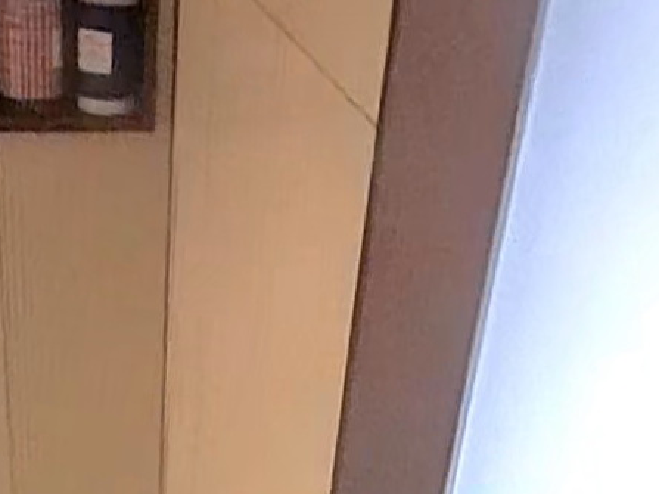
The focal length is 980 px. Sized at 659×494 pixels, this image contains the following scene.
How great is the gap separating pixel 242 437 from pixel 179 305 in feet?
1.103

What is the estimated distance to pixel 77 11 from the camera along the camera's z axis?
41.32 inches

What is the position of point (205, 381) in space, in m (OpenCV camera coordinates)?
(-0.216, 0.234, 1.715)

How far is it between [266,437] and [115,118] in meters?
0.936

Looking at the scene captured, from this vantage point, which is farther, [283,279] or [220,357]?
[220,357]

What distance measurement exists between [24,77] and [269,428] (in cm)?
93.0

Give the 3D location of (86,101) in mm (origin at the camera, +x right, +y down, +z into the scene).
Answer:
(-251, -151, 1014)

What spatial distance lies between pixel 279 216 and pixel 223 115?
240 millimetres

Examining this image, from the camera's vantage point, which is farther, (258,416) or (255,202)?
(258,416)

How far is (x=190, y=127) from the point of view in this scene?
1232mm

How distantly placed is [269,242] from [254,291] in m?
0.133

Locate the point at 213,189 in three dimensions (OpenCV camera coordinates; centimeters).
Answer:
(-16.1, -7.9, 135.4)

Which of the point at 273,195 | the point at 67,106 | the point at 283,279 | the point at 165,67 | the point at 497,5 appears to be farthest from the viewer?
the point at 283,279

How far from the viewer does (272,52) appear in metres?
0.981

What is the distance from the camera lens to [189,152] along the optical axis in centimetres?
127.6

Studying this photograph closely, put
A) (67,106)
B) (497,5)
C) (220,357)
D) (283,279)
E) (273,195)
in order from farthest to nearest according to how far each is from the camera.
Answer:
(220,357) → (283,279) → (273,195) → (67,106) → (497,5)

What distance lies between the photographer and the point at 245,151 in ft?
4.064

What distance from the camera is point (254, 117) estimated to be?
1.152 meters

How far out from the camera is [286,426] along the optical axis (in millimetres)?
1767

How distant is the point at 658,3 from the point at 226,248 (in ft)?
3.250

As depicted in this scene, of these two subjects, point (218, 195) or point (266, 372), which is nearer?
point (218, 195)

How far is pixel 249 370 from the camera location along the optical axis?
1.696m

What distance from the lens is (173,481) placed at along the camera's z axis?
1.848 meters
